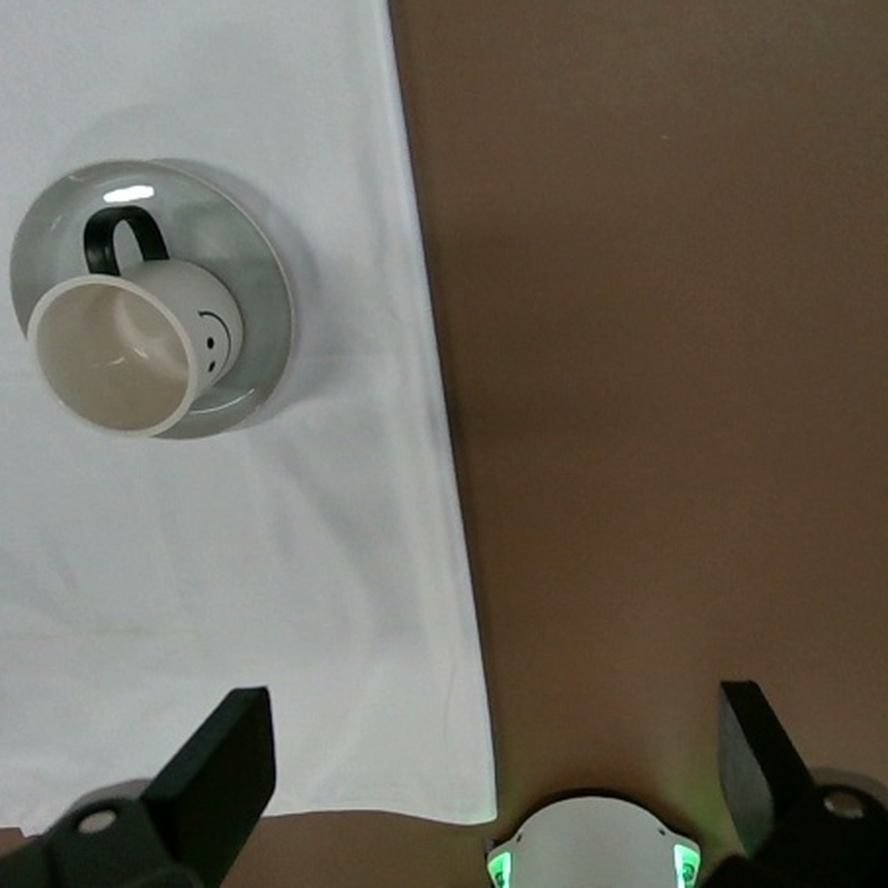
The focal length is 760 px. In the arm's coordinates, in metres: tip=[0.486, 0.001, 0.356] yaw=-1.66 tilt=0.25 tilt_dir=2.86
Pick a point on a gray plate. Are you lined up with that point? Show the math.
Gray plate: pixel (210, 231)
Going straight down, the gripper lands at: (550, 321)
Gap right in the image ≈ -0.216 m
Gap up in the image ≈ 0.060 m
Image right, in the arm's axes = (cos(yaw), sin(yaw)) = (cos(-1.66), sin(-1.66)) = (-0.089, -0.996)
Image up, in the arm's axes = (-sin(yaw), cos(yaw)) = (0.996, -0.089)
Move = gap right · image right + gap up · image up = -0.216 · (-0.089, -0.996) + 0.060 · (0.996, -0.089) = (0.079, 0.210) m
New position = tip + move = (0.486, 0.001) + (0.079, 0.210) = (0.565, 0.211) m
Distance to move = √(0.079² + 0.210²) = 0.224 m
Lined up (within 0.02 m)? 0.224 ≥ 0.02, so no
